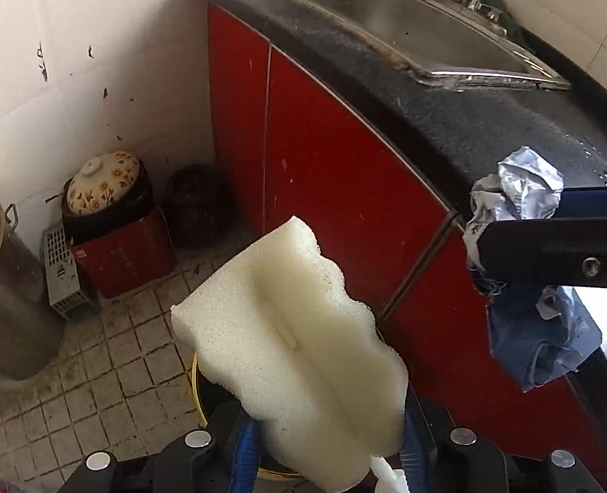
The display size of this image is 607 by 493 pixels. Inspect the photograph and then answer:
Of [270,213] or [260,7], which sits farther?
[270,213]

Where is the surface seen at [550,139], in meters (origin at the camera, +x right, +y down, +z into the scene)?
(0.248, -0.120, 0.271)

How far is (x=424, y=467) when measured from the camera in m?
0.062

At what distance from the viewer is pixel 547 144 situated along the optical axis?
0.861ft

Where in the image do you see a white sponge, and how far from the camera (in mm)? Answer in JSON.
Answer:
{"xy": [292, 351], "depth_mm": 92}

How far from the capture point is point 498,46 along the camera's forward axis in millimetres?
461

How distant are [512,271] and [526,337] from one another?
0.021m

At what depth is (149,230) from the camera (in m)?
0.835

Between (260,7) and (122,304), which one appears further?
(122,304)

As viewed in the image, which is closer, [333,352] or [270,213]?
[333,352]

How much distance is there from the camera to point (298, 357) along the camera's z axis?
9.1cm

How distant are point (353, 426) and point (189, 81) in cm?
97.5

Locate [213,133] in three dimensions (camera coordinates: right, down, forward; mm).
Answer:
(-286, -362, 1022)

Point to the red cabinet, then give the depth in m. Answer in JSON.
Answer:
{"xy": [326, 151], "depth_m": 0.445}

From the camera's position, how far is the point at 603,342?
0.145m

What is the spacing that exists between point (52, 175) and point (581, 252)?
3.617 ft

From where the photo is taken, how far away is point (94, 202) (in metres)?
0.729

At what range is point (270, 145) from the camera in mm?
622

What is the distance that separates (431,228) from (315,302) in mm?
252
